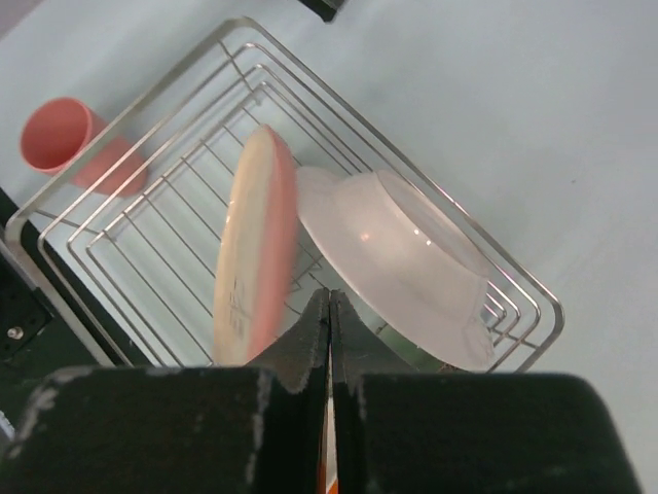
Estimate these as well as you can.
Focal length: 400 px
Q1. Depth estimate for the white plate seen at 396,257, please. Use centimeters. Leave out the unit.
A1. 25.8

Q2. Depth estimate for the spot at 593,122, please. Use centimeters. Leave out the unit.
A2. 44.1

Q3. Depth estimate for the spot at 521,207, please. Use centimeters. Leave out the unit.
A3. 43.8

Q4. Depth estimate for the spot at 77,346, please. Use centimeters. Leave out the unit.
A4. 45.2

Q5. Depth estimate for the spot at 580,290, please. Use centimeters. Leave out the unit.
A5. 41.9

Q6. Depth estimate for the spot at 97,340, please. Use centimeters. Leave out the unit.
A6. 46.0

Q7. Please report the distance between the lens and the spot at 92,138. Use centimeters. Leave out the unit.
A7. 38.6

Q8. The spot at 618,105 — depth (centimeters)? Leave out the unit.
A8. 44.0

